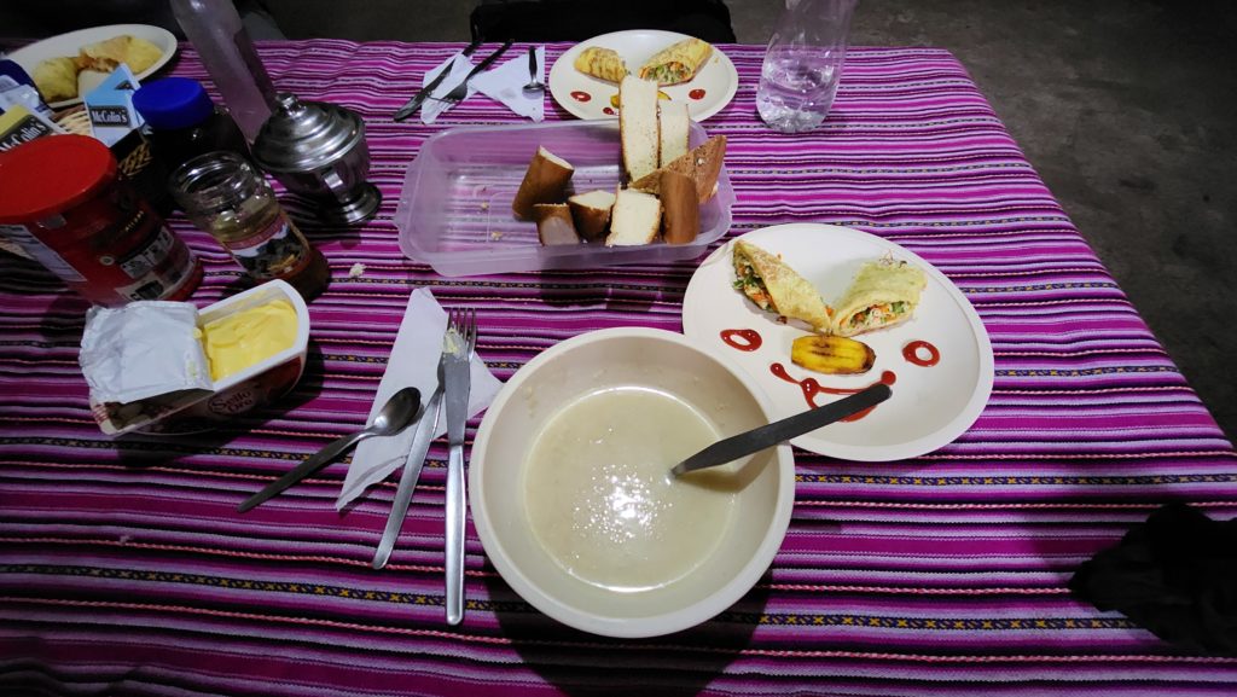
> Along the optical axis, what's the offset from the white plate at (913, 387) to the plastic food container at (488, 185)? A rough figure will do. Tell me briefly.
by 5 inches
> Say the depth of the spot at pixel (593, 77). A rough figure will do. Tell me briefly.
27 inches or so.
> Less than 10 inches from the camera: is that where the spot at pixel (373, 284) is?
no
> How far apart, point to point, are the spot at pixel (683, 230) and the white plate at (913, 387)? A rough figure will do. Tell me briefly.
That's roughly 8 inches.
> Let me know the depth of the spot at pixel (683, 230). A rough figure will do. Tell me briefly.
Depth: 19 inches.
